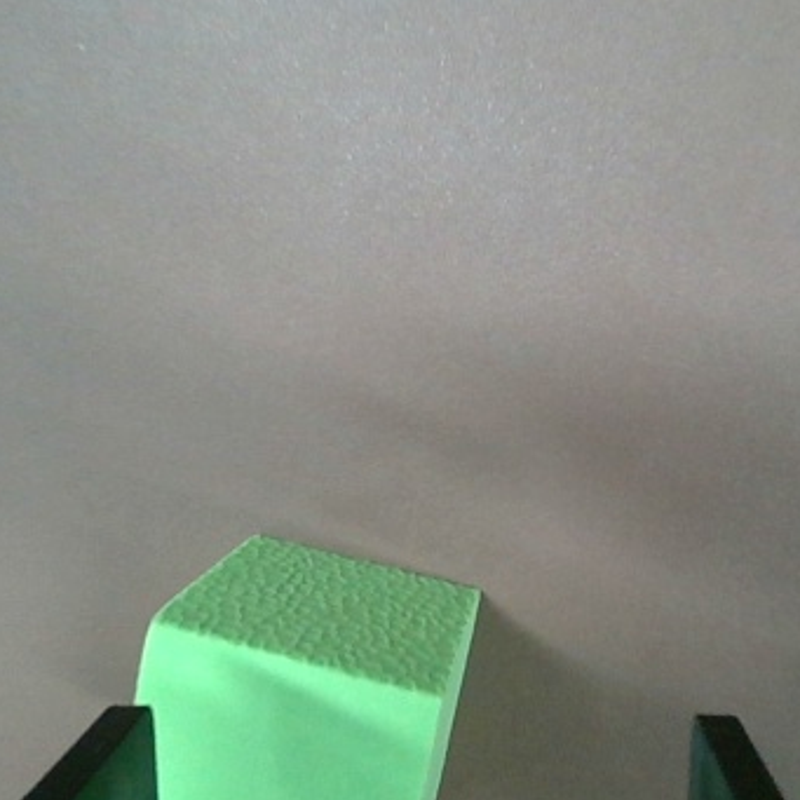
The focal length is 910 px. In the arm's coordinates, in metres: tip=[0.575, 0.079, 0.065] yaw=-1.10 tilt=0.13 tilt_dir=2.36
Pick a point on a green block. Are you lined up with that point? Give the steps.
Green block: at (299, 749)
Where the gripper would land: (425, 755)
Gap right in the picture ≈ -0.023 m
Gap up in the picture ≈ 0.001 m
Picture right, in the arm's axes = (cos(yaw), sin(yaw)) = (cos(-1.10), sin(-1.10)) = (0.454, -0.891)
Picture up, in the arm's axes = (-sin(yaw), cos(yaw)) = (0.891, 0.454)
Move = gap right × picture right + gap up × picture up = -0.023 × (0.454, -0.891) + 0.001 × (0.891, 0.454) = (-0.010, 0.021) m
Goal = tip + move = (0.575, 0.079) + (-0.010, 0.021) = (0.565, 0.100) m
Length of the move = √((-0.010)² + 0.021²) = 0.023 m
Lined up (within 0.02 m)? 0.023 ≥ 0.02, so no
